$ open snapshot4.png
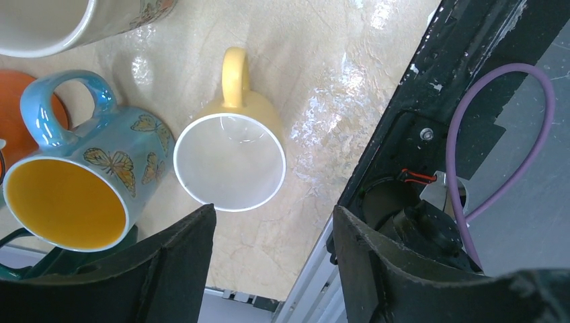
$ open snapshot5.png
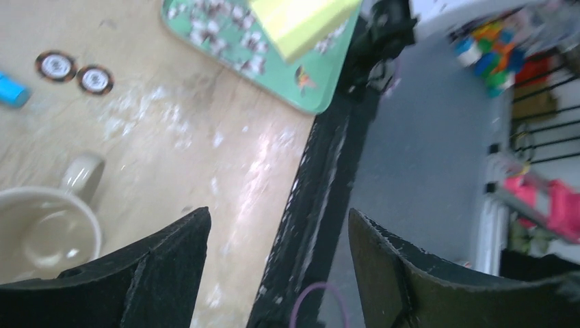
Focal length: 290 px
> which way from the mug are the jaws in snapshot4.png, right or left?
right
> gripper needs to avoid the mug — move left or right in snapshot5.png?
right
